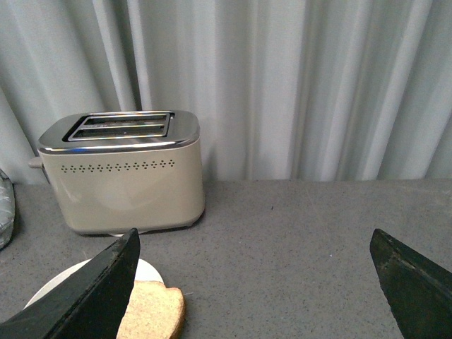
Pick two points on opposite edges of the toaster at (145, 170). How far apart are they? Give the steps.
True span ~ 24.1 cm
Endpoints: (47, 176), (200, 167)
Apparent span = sqrt((200 - 47)**2 + (176 - 167)**2) = 153 px
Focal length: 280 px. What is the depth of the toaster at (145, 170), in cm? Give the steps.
Depth = focal length * true span / apparent span = 280 * 24.1 / 153 = 44.1 cm
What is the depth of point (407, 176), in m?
0.711
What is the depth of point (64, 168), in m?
0.420
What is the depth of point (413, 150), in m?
0.676
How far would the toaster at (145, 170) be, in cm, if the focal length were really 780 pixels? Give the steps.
Depth = focal length * true span / apparent span = 780 * 24.1 / 153 = 122.9 cm
